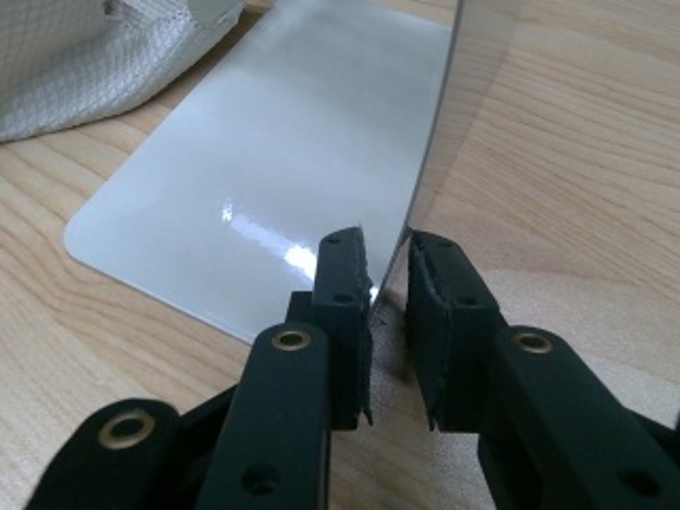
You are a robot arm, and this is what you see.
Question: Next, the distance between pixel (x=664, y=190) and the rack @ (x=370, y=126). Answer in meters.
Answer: 0.09 metres

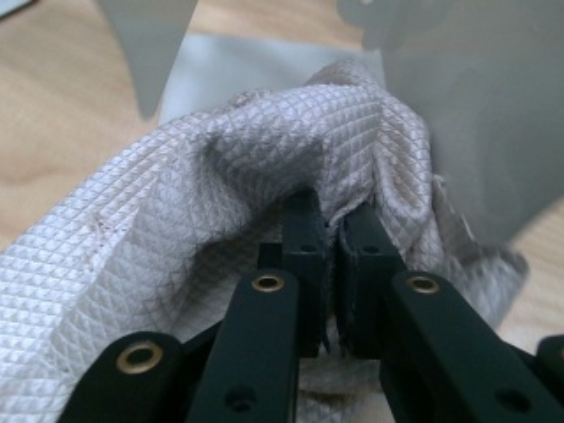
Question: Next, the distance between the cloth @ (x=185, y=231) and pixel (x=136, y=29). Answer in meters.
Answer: 0.12 metres

